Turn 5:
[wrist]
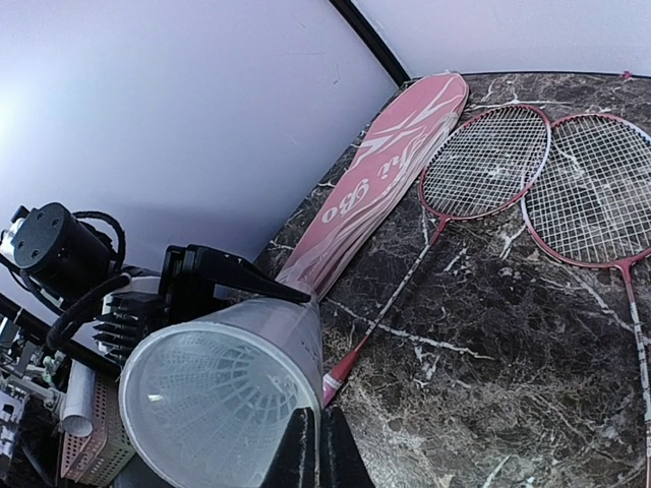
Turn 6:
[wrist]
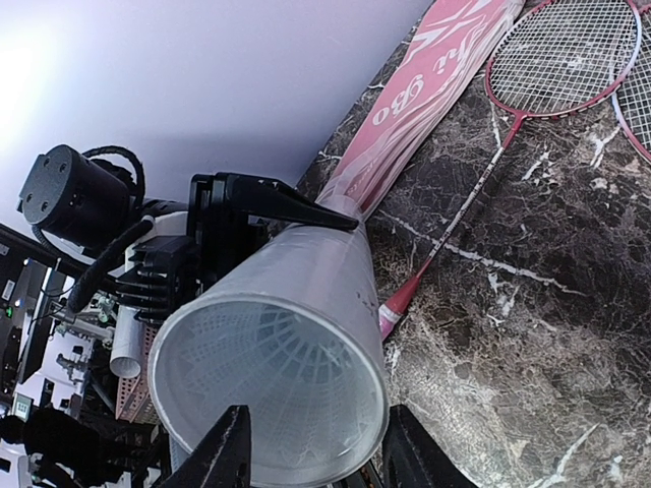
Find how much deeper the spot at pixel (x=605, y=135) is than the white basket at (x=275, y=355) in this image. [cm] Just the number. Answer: 9.8
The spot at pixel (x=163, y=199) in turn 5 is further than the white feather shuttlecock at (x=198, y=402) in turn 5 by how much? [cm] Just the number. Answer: 52.9
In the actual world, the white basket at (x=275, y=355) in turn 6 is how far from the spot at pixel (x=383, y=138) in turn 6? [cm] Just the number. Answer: 41.8
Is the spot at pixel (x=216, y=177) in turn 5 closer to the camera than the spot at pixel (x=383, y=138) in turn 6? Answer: No
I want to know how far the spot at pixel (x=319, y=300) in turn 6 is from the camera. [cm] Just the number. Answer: 9.0
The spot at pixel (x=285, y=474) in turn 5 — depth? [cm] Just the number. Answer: 6.1
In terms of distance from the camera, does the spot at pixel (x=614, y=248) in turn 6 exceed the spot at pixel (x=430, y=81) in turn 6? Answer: No
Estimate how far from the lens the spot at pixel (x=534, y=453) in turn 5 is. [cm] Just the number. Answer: 21.6
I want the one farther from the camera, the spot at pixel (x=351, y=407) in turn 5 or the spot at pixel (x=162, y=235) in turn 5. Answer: spot at pixel (x=162, y=235) in turn 5
